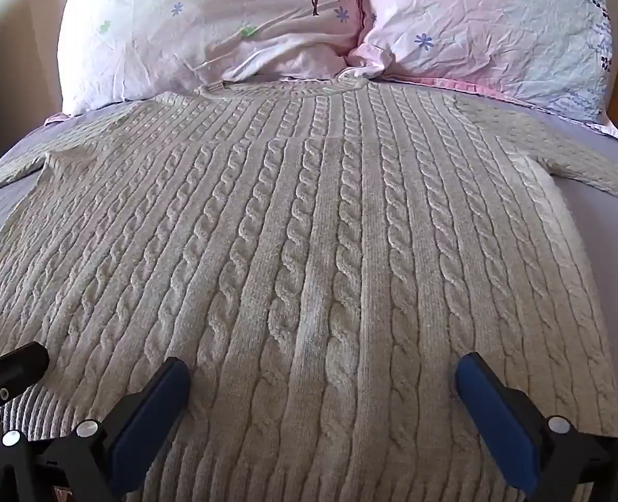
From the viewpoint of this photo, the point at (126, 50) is 360 mm away.
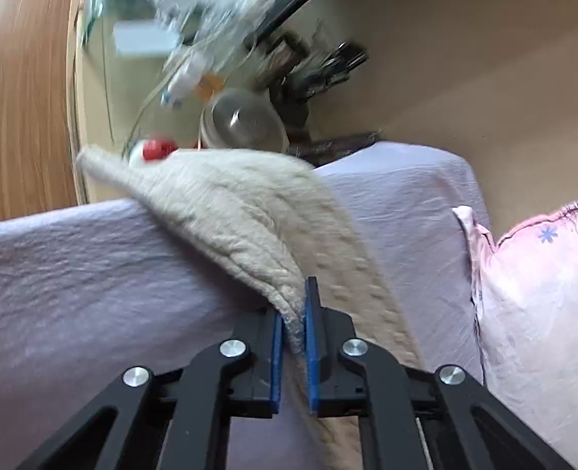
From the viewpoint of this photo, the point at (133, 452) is 48 mm away.
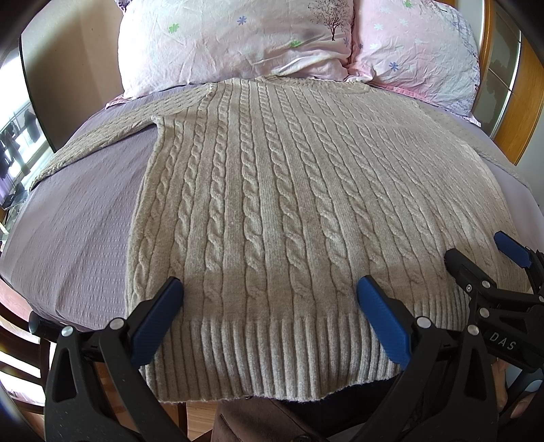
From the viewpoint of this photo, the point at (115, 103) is 355 mm away.
